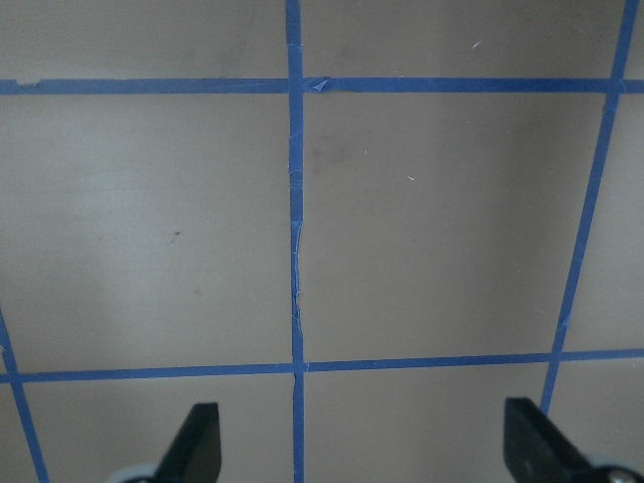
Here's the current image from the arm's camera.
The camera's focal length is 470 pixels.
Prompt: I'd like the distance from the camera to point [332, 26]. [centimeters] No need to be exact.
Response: 32 cm

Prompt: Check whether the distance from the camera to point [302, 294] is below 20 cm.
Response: No

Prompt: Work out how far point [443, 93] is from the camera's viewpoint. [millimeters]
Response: 338 mm

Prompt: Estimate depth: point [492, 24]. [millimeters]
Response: 323 mm

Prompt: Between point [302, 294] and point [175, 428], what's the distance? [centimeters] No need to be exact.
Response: 18 cm

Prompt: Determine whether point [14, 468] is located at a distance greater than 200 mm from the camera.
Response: Yes

